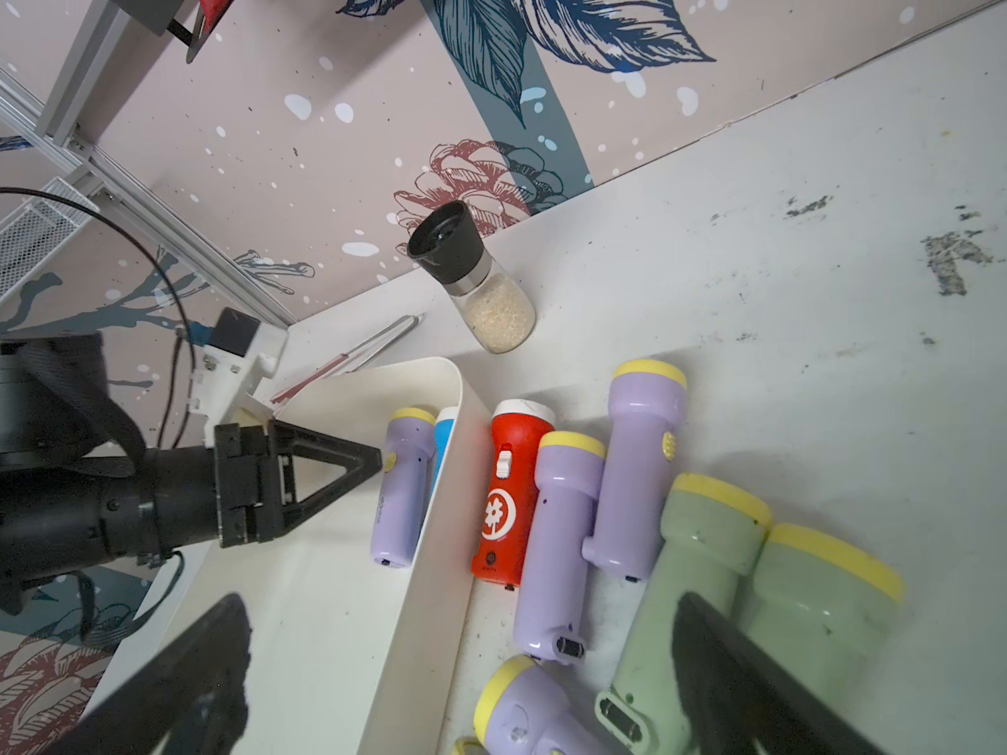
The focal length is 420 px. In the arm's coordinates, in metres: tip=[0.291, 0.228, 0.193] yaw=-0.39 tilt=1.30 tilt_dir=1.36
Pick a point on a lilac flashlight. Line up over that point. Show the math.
Lilac flashlight: at (571, 454)
Where the gripper would land: (647, 718)
Error right in the image ≈ -0.009 m
Error up in the image ≈ 0.124 m
Image right, in the arm's axes = (cos(yaw), sin(yaw)) = (cos(-0.39), sin(-0.39)) = (0.925, -0.380)
Image up, in the arm's axes = (-sin(yaw), cos(yaw)) = (0.380, 0.925)
Move = error right × image right + error up × image up = -0.009 × (0.925, -0.380) + 0.124 × (0.380, 0.925) = (0.039, 0.118) m
Goal = tip + move = (0.291, 0.228) + (0.039, 0.118) = (0.330, 0.346) m
Distance to move = √(0.039² + 0.118²) = 0.124 m
Lined up already (within 0.02 m)? 0.124 ≥ 0.02, so no
